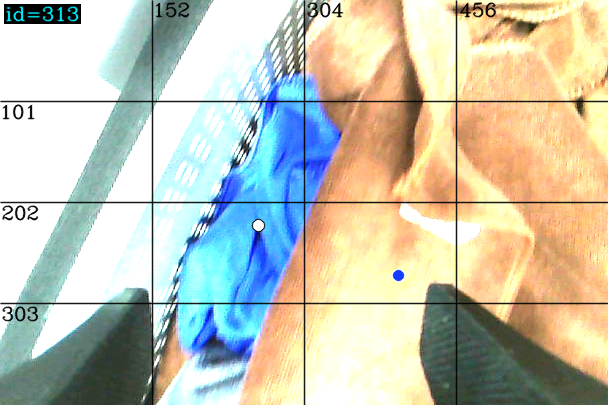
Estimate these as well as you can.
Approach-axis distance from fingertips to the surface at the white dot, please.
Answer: Around 10.7cm.
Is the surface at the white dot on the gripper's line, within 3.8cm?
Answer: Yes.
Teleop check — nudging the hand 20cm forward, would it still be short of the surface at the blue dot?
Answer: No.
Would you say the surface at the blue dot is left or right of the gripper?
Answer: Right.
